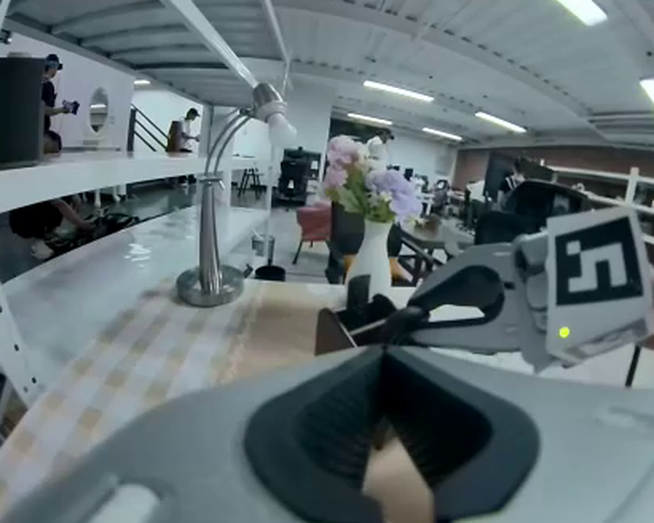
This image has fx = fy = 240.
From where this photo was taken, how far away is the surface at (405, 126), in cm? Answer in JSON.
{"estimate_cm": 411.3}
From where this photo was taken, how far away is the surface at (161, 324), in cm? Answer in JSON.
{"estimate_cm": 41.5}
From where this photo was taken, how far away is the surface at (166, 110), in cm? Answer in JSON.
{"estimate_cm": 355.7}
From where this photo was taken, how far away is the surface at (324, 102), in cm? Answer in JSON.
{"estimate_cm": 441.8}
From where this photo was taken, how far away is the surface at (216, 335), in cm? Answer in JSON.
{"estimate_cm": 41.6}
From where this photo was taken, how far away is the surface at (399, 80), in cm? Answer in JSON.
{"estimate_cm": 342.3}
